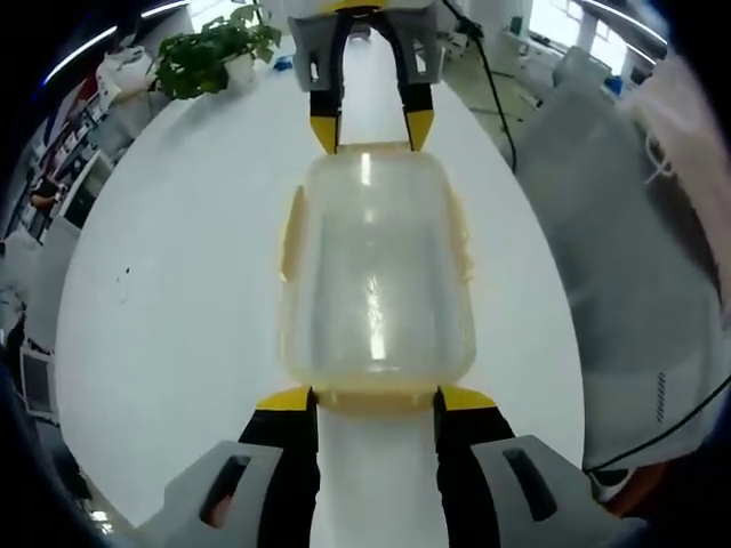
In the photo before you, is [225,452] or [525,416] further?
[525,416]

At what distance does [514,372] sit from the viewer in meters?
0.172

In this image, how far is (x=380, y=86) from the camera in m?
0.380

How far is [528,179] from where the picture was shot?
0.971 ft

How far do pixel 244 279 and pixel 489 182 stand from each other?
298 mm

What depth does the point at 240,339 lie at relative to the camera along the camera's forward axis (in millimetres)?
193

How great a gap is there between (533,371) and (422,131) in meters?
0.225

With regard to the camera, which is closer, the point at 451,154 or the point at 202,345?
the point at 202,345

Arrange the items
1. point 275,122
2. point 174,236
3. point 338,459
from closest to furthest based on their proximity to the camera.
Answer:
1. point 338,459
2. point 174,236
3. point 275,122

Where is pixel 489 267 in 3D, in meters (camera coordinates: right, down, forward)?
(0.111, -0.006, 0.212)

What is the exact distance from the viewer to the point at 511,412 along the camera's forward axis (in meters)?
0.157

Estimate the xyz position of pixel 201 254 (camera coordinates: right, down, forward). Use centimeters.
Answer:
(-20.3, -2.4, 23.4)

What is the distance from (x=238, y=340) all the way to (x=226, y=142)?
1.184ft

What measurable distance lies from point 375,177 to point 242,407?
0.770 ft

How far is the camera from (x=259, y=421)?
0.071 meters

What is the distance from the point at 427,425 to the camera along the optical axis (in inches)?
6.25

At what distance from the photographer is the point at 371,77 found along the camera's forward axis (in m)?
0.408

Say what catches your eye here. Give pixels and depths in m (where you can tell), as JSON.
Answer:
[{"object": "yellow latch", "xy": [375, 402]}, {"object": "white round bench", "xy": [171, 297], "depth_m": 0.213}, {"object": "potted plant", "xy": [211, 51]}, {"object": "black cable", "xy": [490, 77]}]
